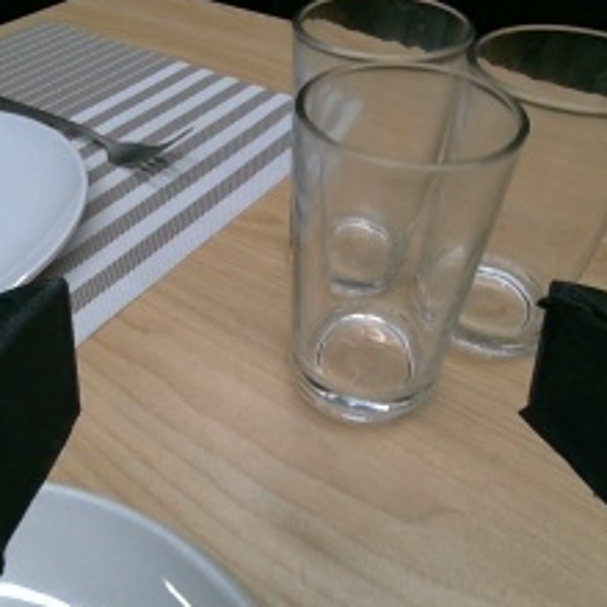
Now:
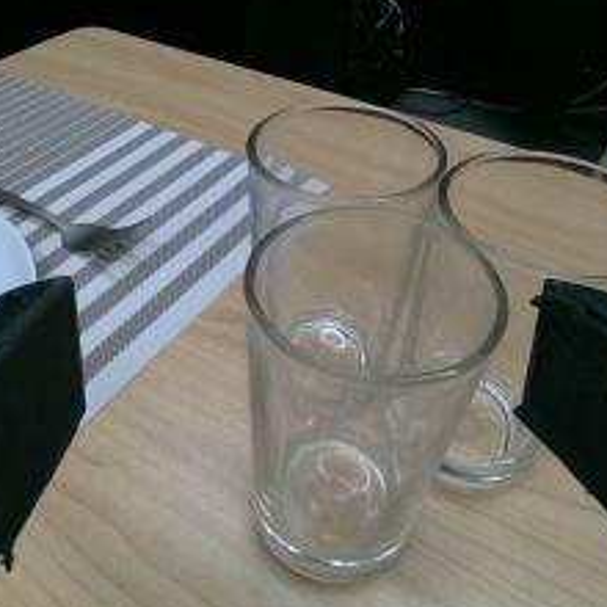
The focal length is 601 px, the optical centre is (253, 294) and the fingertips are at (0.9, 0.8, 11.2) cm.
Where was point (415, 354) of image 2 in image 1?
[434, 245]
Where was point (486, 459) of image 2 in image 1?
[506, 330]
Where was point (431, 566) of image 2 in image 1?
[454, 415]
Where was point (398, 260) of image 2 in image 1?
[433, 120]
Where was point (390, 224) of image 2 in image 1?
[426, 83]
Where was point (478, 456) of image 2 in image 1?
[498, 327]
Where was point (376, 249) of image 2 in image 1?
[412, 112]
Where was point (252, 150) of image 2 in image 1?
[298, 24]
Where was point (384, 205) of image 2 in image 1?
[421, 65]
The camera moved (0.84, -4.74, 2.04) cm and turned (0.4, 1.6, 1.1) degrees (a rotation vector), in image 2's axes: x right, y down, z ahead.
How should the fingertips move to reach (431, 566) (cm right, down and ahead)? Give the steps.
Same point in image 1: (454, 415)
Lens distortion: small
Without the rotation = (454, 415) rotated by (-0.4, -1.6, -1.1) degrees = (438, 415)
Disparity in y = 415 - 566 = -151 px
Pixels from centre = 415 - 294 = 121 px
Depth = (focal length * move down - pixels from centre * move ahead) / disparity = (601 * (-4.74) - 121 * 2.04) / (-151) = (-2848.74 - 246.84) / (-151) = -3095.58 / (-151) = 20.5 cm
Right of the camera = (x - centre x) * depth / focal length = (431 - 253) * 20.5 / 601 = 6.1 cm
Down from the camera = (y - centre y) * depth / focal length = (566 - 294) * 20.5 / 601 = 9.3 cm
Offset = (right, down, depth) - fingertips = (6.1, 9.3, 20.5) - (0.9, 0.8, 11.2) = (5.2, 8.5, 9.3) cm
Is that point where the fingertips would close? no
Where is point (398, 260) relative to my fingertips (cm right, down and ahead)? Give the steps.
Same point in image 1: (433, 120)
Lens distortion: small
Without the rotation = (433, 120) rotated by (-0.4, -1.6, -1.1) degrees = (411, 123)
Disparity in y = 123 - 260 = -137 px
Pixels from centre = 123 - 294 = -171 px
Depth = (focal length * move down - pixels from centre * move ahead) / disparity = (601 * (-4.74) - (-171) * 2.04) / (-137) = (-2848.74 - (-348.84)) / (-137) = -2499.9 / (-137) = 18.2 cm
Right of the camera = (x - centre x) * depth / focal length = (398 - 253) * 18.2 / 601 = 4.4 cm
Down from the camera = (y - centre y) * depth / focal length = (260 - 294) * 18.2 / 601 = -1.0 cm
Offset = (right, down, depth) - fingertips = (4.4, -1.0, 18.2) - (0.9, 0.8, 11.2) = (3.5, -1.8, 7.0) cm
Is that point where the fingertips would close? no
